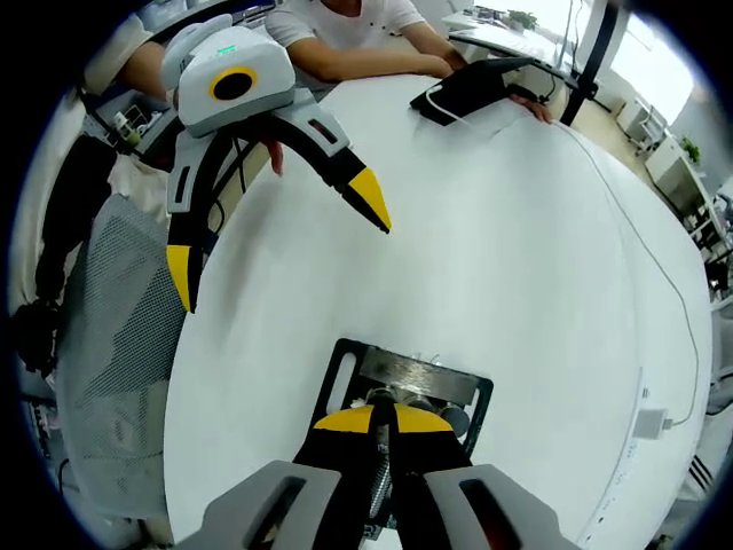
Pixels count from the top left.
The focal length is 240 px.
Report the depth value at the point at [196, 446]. Use cm. Say it as you would aloud. seventeen centimetres
Give me the depth of the point at [346, 243]. Use cm. Say it as you would aloud. twenty-three centimetres
What's the distance from my viewpoint to the point at [447, 293], in cm? Say it as you would aloud. twenty-one centimetres
Checking: how far is the point at [501, 196] from my camera right now, in cm? Say it as you would aloud. twenty-four centimetres
